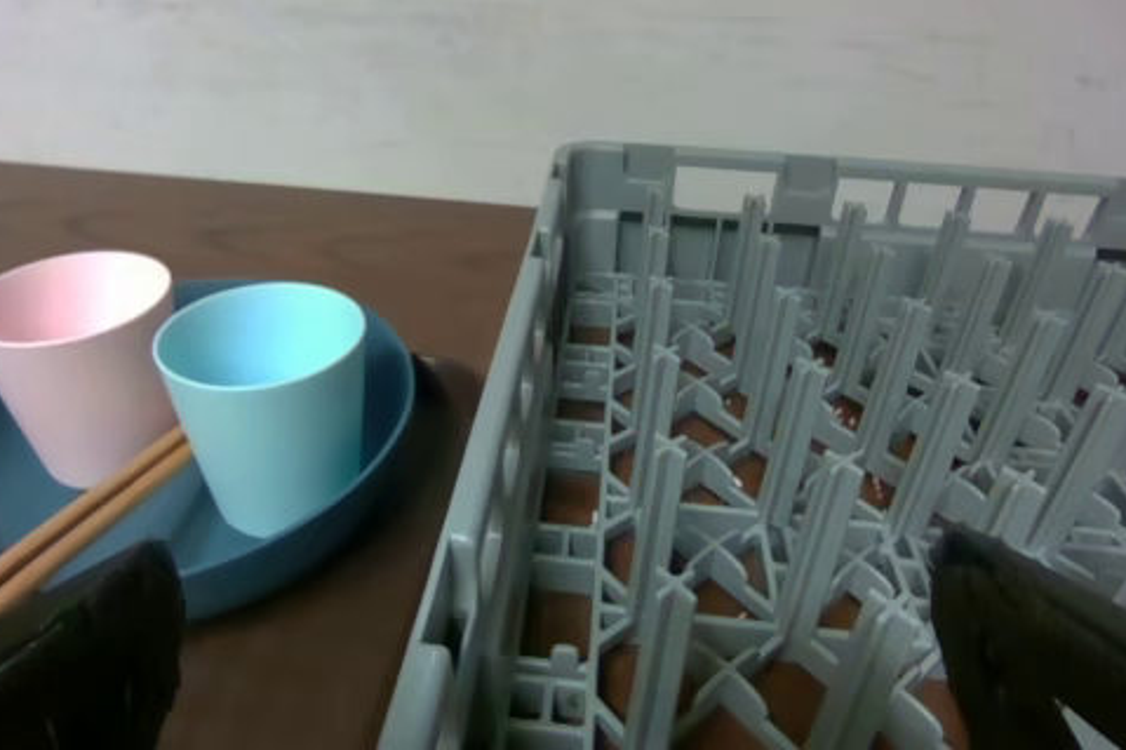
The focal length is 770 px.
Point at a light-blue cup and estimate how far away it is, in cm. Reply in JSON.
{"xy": [262, 346], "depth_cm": 31.4}
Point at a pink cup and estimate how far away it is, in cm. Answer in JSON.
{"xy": [43, 311], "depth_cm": 32.0}
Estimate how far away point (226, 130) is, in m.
0.62
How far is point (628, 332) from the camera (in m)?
0.45
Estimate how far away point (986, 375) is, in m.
0.42
